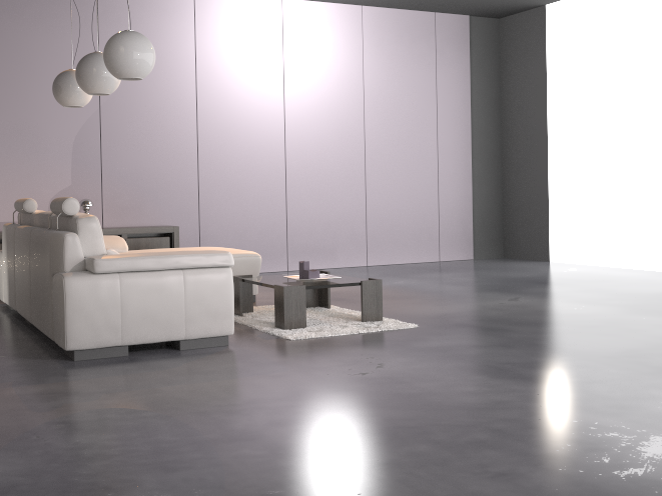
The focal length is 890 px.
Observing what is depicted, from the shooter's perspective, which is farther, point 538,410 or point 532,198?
point 532,198

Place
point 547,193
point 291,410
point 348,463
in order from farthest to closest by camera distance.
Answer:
1. point 547,193
2. point 291,410
3. point 348,463

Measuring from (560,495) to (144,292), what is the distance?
9.36 ft

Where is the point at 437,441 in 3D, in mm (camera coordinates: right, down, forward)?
(360, 655, 3032)

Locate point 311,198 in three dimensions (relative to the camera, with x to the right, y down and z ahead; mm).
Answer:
(-212, -555, 9880)

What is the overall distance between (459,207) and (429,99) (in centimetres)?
137

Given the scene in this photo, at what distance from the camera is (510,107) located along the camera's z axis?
1087 cm

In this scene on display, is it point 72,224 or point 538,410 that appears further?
point 72,224

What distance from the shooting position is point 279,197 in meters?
9.70

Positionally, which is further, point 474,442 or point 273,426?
point 273,426

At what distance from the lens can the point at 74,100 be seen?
676 centimetres

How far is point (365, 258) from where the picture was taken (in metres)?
10.2

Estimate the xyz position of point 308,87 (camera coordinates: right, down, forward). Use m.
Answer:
(-0.24, -1.79, 9.80)

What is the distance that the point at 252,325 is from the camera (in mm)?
5719

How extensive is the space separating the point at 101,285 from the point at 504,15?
7582mm

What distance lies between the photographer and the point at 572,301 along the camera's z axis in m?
6.68

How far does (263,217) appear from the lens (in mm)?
9631

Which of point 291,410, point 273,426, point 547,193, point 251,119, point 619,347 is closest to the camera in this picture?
point 273,426

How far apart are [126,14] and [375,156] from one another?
3177mm

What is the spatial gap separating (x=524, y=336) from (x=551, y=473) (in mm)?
2518

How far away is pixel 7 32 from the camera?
8.36 meters

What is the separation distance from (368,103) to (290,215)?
1.61 meters

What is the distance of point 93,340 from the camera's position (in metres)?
4.67
